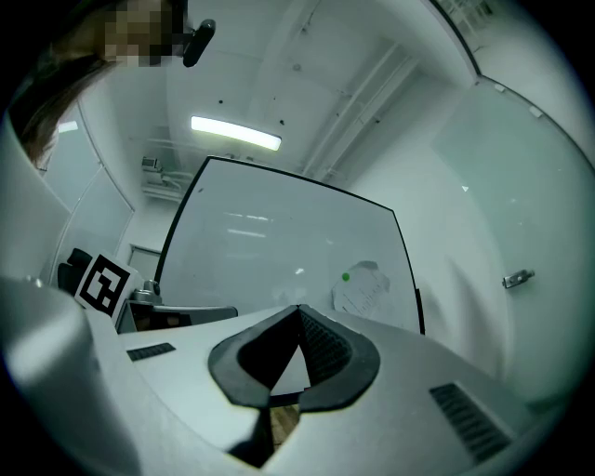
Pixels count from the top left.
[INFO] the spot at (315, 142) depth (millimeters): 2221
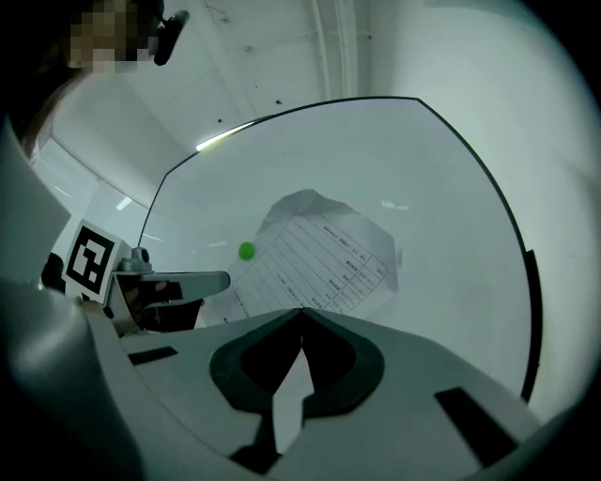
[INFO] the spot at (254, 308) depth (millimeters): 193
